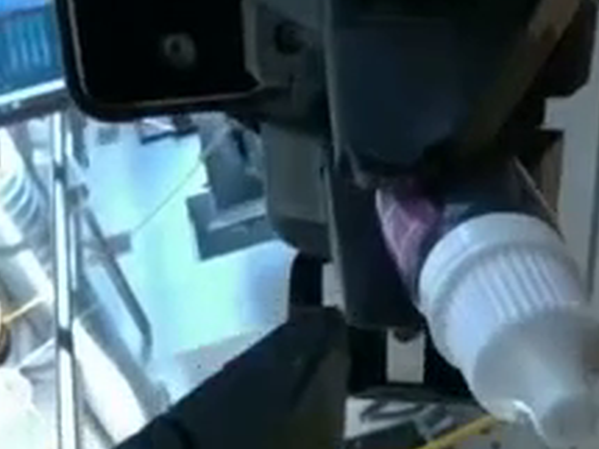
<question>From the camera, how far is the spot at (40, 439)? Roughly is fine. Tell me briefly.</question>
<answer>475cm or so.</answer>
<question>Need depth of the spot at (491, 112) from the camera. Roughly is fine. Answer in a sentence.</question>
<answer>The depth is 13cm.</answer>
<question>Which of the spot at (341, 62) or the spot at (79, 269) is the shorter distance from the camera? Answer in a sentence.</question>
<answer>The spot at (341, 62) is closer to the camera.</answer>
<question>Let me check the distance from the spot at (40, 436) to the spot at (121, 347). Roughly is fine. Tell me briefly.</question>
<answer>Just about 61cm.</answer>
<question>Check whether the distance from the camera to the spot at (40, 436) exceeds 1000cm. (yes/no)</question>
<answer>No.</answer>
<question>As seen in the photo, which lies farther from the camera: the spot at (477, 138) or the spot at (121, 347)? Tell me briefly.</question>
<answer>Probably the spot at (121, 347).</answer>
<question>Distance of the spot at (79, 269) relative to the spot at (491, 112)? Roughly is fine. Tell me briefly.</question>
<answer>approx 519cm</answer>
